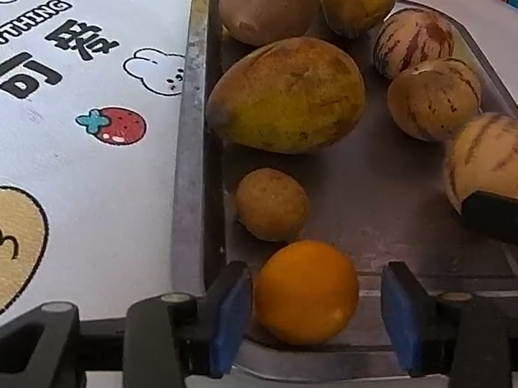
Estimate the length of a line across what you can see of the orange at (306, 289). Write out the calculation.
True size ≈ 3.4 cm
Edge pixels: (306, 239), (306, 345)
Size in the image = 345 - 239 = 106 px
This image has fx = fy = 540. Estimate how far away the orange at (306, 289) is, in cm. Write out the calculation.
Depth = focal length × true size / size in the image = 540 × 3.4 / 106 = 17.3 cm
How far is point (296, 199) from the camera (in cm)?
20.0
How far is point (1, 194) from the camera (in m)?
0.18
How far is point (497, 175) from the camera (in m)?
0.23
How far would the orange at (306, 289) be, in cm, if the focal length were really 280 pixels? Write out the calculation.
Depth = focal length × true size / size in the image = 280 × 3.4 / 106 = 9.0 cm
